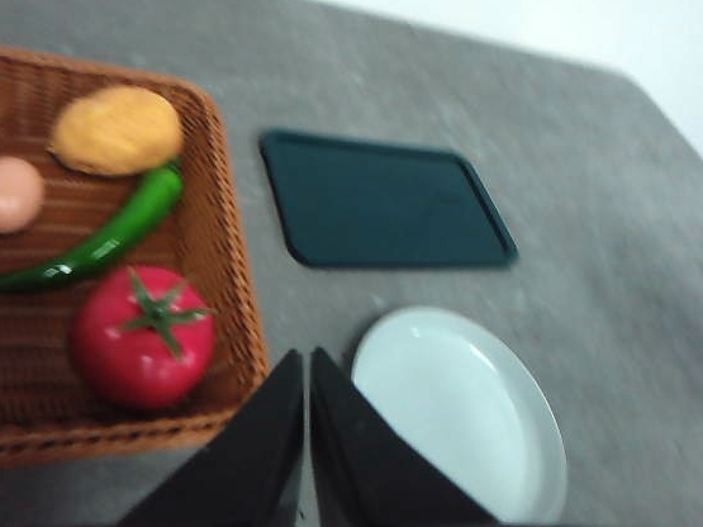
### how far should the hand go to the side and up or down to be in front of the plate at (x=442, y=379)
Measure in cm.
right 11.0 centimetres / down 21.2 centimetres

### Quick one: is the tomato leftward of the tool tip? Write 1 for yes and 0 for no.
1

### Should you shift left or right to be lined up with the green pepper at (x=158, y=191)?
left

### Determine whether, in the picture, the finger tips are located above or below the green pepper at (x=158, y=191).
below

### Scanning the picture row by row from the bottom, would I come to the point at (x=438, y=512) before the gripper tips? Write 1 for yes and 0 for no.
1

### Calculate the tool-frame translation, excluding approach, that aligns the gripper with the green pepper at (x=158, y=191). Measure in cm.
left 11.0 centimetres / down 5.2 centimetres

